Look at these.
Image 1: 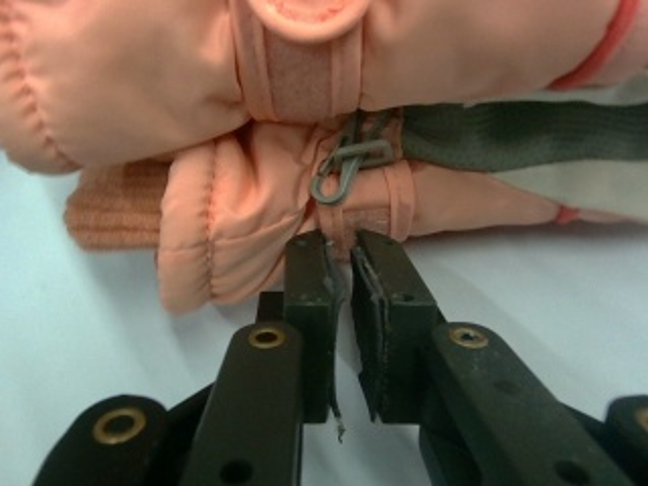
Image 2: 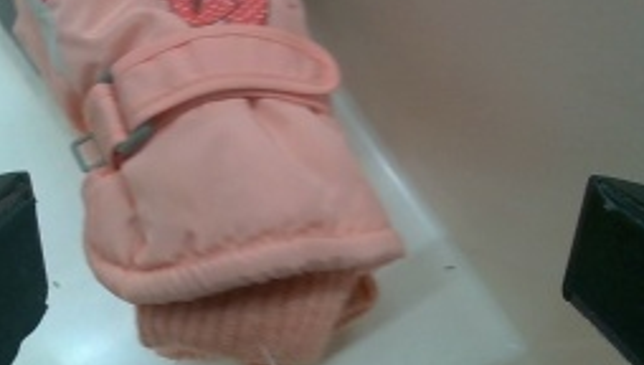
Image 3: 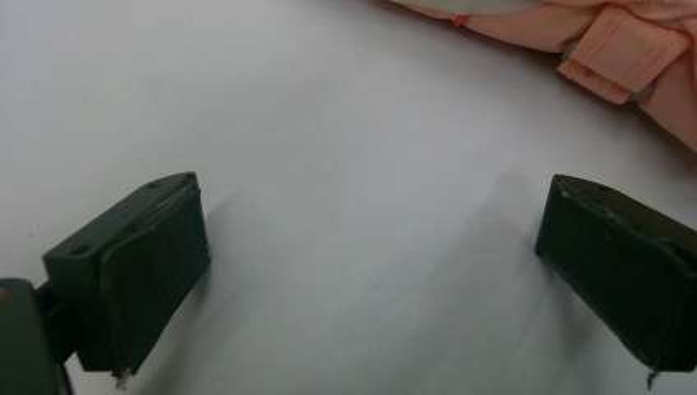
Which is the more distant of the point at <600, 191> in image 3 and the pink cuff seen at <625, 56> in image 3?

the pink cuff seen at <625, 56> in image 3

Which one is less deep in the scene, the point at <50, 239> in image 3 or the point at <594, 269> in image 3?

the point at <594, 269> in image 3

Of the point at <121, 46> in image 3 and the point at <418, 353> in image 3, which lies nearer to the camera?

the point at <418, 353> in image 3

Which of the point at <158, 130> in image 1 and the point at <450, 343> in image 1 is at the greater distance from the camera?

the point at <158, 130> in image 1

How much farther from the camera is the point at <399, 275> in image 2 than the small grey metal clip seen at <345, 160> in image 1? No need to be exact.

5 in

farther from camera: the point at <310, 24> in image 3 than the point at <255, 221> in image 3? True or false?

true

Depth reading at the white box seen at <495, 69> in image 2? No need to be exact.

7 in

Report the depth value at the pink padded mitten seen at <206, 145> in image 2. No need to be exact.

6 in

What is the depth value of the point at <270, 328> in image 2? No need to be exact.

6 in

